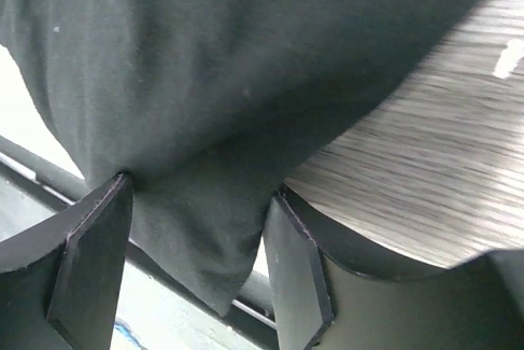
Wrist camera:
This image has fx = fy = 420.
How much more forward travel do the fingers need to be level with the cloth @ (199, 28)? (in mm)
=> 24 mm.
